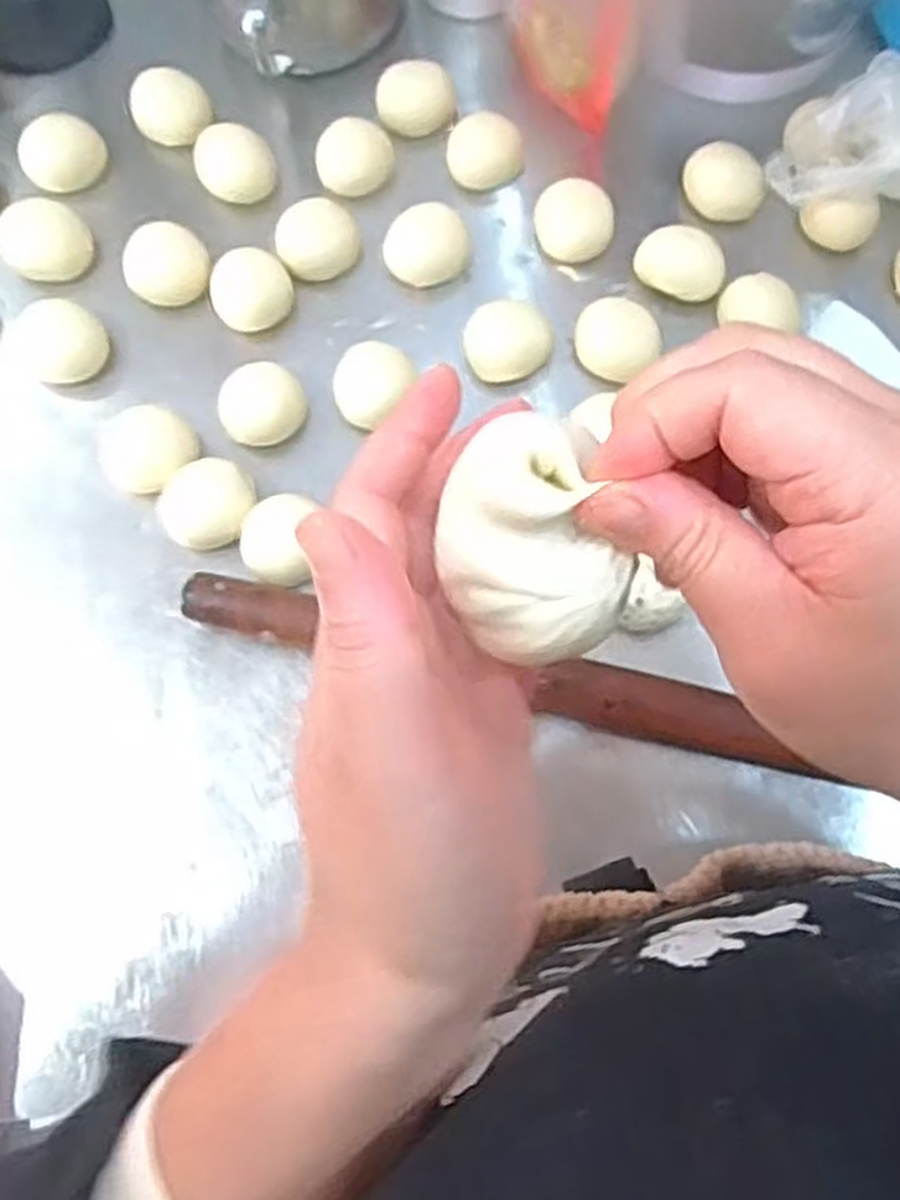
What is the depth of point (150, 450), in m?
0.575
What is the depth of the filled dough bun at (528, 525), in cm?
21.5
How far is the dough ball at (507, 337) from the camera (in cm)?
61.8
